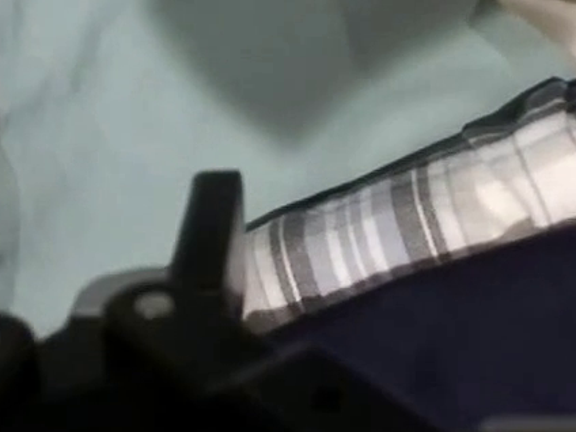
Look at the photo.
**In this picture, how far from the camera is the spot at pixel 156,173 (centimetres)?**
37.4 cm

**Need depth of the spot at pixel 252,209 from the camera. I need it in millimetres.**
372 mm

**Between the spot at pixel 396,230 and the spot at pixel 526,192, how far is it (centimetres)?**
4.6 cm

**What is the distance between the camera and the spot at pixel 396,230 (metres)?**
0.340 m

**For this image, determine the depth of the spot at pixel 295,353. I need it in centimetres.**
10.1 cm

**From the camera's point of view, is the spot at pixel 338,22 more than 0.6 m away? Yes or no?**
no

